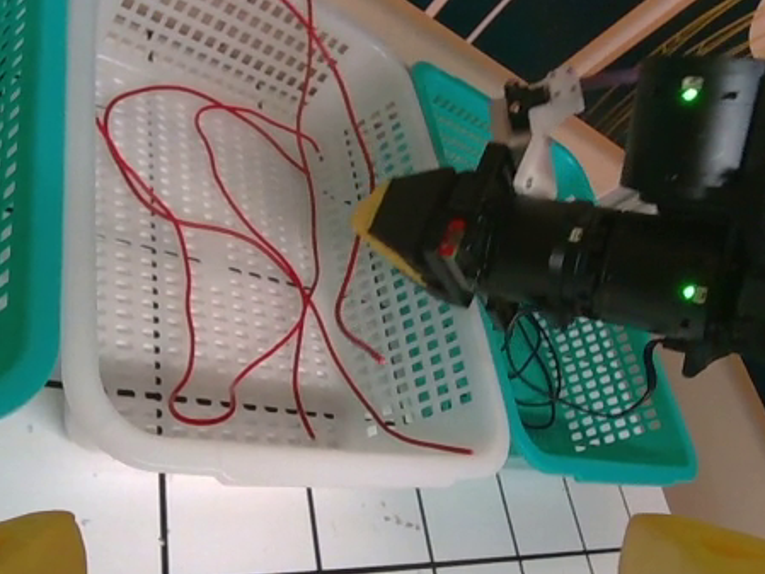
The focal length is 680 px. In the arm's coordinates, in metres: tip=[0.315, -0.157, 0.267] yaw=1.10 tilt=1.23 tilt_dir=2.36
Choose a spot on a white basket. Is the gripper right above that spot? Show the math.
White basket: pixel (293, 459)
Going straight down, the gripper lands: below the picture
Gap right in the picture ≈ 0.098 m
Gap up in the picture ≈ 0.092 m
Picture right, in the arm's axes = (cos(yaw), sin(yaw)) = (cos(1.10), sin(1.10)) = (0.454, 0.891)
Picture up, in the arm's axes = (-sin(yaw), cos(yaw)) = (-0.891, 0.454)
Move = gap right × picture right + gap up × picture up = 0.098 × (0.454, 0.891) + 0.092 × (-0.891, 0.454) = (-0.037, 0.129) m
Target = tip + move = (0.315, -0.157) + (-0.037, 0.129) = (0.278, -0.028) m
Distance to move = √((-0.037)² + 0.129²) = 0.134 m
Lined up (within 0.02 m)? 0.134 ≥ 0.02, so no
